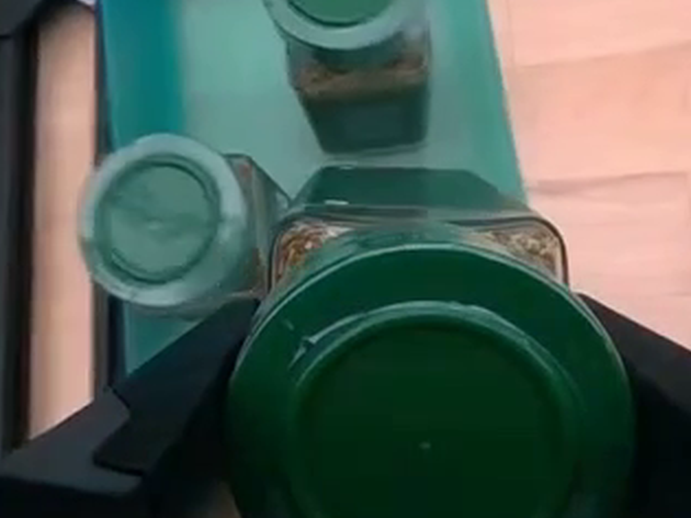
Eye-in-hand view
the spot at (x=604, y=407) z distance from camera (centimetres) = 7.7
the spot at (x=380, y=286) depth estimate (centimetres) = 7.7
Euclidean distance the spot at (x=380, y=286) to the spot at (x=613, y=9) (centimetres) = 24.9
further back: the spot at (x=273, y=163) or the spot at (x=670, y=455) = spot at (x=273, y=163)
